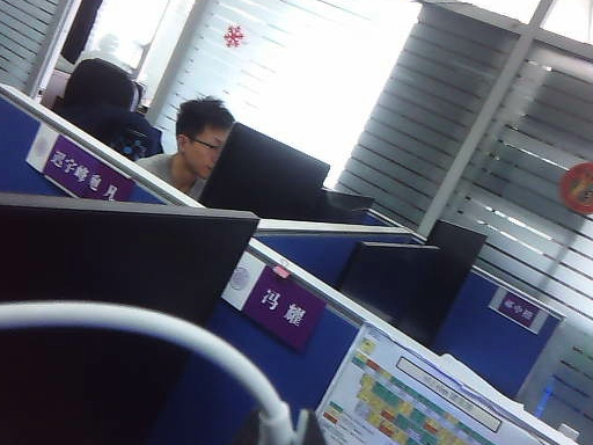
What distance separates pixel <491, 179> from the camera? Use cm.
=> ~182cm
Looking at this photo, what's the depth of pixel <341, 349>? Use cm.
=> ~76cm
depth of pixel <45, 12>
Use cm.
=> ~259cm
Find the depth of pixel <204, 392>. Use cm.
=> ~87cm
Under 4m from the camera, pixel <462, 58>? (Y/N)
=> Y
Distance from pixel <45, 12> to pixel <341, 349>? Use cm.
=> ~252cm
